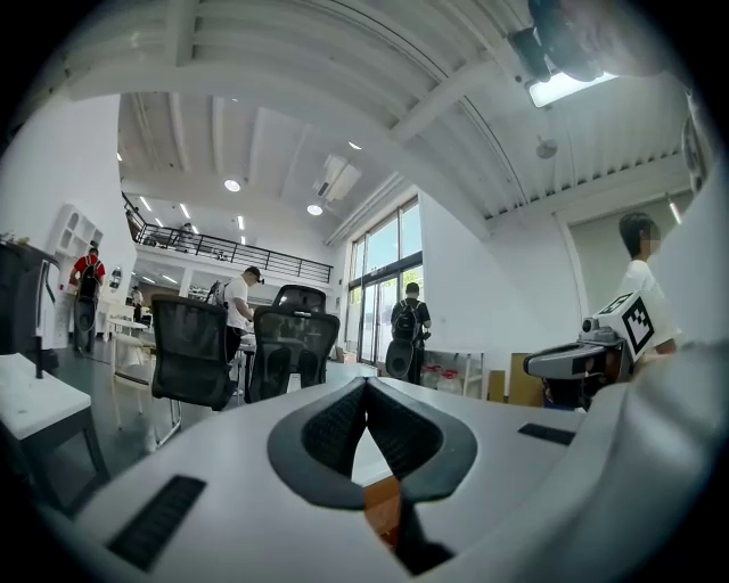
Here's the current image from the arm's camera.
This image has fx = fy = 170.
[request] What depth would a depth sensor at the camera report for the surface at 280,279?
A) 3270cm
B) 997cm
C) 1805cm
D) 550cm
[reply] D) 550cm
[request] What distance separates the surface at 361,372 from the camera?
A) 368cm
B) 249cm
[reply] A) 368cm
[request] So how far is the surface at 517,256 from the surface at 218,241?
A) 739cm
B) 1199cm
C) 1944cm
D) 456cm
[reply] A) 739cm
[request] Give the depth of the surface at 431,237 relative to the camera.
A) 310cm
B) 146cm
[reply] A) 310cm
